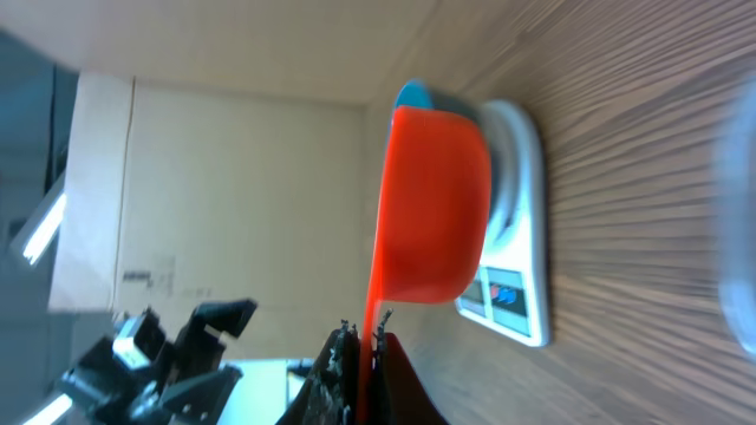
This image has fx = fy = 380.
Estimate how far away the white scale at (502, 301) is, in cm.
34.8
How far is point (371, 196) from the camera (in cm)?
100.9
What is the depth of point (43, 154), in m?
2.001
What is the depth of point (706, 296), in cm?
19.3
